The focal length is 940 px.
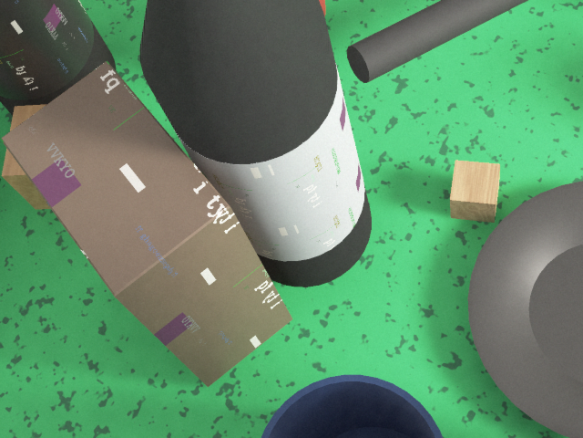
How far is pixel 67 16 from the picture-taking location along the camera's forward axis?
21.08 inches

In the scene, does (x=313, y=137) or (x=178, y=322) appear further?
(x=178, y=322)

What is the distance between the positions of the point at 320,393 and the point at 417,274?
0.426 ft

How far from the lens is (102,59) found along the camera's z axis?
58.5cm

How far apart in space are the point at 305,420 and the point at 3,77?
10.57 inches

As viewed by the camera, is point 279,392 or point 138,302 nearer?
point 138,302

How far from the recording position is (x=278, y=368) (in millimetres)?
508

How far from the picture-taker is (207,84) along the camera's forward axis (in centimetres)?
34.7

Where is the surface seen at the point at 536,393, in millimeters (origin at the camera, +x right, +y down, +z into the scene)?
(122, 87, 466)

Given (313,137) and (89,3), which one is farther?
(89,3)

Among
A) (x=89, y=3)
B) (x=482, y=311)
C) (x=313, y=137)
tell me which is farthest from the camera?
(x=89, y=3)

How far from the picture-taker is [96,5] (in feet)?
2.08

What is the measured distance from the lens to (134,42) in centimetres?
61.6

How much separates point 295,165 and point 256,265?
6.1 centimetres

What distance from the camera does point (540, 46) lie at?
1.840 feet

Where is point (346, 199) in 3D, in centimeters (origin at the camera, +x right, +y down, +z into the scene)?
(2.7, -1.0, 46.1)

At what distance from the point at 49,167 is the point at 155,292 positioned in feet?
0.24

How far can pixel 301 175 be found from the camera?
409 millimetres

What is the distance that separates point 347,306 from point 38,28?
0.23 metres

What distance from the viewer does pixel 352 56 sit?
19.78 inches

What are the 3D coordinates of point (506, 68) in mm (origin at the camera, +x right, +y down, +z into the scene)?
(128, -89, 559)

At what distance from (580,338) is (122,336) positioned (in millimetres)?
250

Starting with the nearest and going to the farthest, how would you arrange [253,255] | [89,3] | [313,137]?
1. [313,137]
2. [253,255]
3. [89,3]
